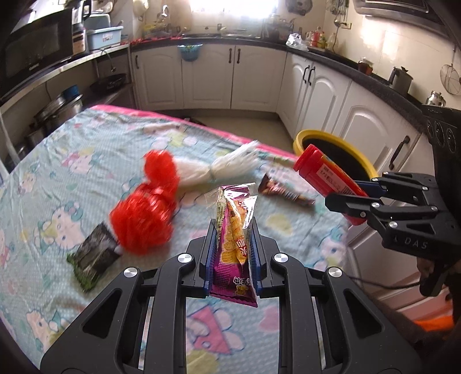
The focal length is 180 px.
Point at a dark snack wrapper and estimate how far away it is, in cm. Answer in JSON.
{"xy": [269, 186], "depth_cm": 24.3}
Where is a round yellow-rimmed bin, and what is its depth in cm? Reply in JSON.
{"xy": [343, 153], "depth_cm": 47.9}
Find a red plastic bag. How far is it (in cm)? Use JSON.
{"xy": [141, 218], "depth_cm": 15.1}
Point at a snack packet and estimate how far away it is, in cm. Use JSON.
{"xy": [232, 203], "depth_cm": 11.4}
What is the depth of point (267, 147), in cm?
32.3
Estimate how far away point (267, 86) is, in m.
1.299
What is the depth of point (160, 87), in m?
1.247
